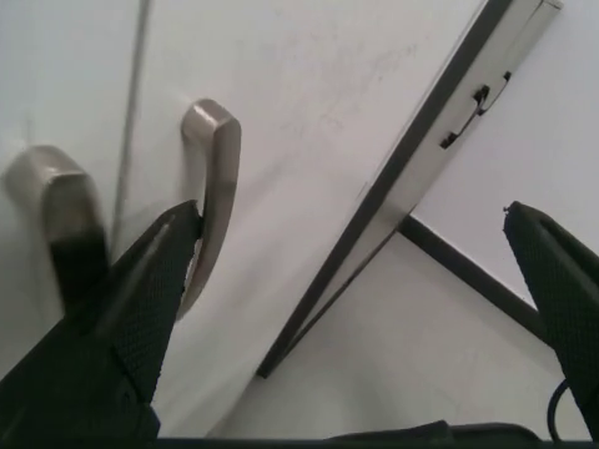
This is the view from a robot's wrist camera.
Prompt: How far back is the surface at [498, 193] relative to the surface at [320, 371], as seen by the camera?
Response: 19.1 cm

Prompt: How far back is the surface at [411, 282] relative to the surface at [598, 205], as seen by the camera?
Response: 22.0 cm

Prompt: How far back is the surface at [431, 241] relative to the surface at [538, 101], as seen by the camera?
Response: 28.0 cm

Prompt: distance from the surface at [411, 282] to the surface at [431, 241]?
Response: 14.4 cm

